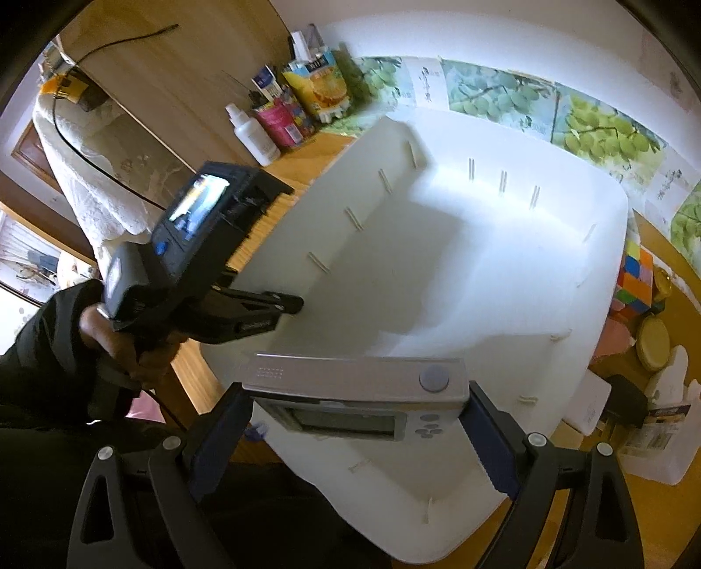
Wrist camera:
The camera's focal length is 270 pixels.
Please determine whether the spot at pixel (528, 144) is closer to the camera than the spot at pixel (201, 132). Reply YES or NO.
YES
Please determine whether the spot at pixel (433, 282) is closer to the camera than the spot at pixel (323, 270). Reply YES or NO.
YES
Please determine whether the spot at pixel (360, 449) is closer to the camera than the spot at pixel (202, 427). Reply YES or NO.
NO
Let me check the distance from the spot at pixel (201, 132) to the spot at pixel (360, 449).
0.480 metres
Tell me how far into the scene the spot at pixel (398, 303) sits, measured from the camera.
0.248 metres
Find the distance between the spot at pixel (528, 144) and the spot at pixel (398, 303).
0.196 metres
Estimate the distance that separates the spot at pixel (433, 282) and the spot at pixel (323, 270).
0.114 metres
